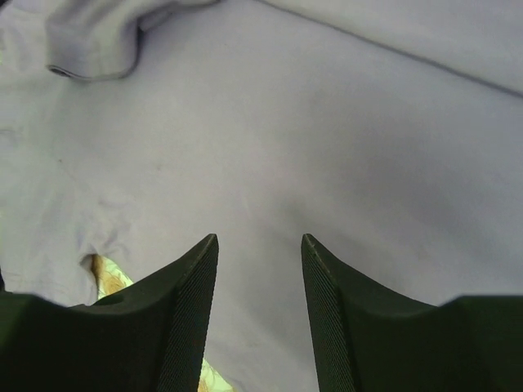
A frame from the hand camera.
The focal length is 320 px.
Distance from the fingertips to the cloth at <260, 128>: 3.4 inches.
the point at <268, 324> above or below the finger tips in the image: Below.
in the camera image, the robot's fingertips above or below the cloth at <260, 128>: Below.
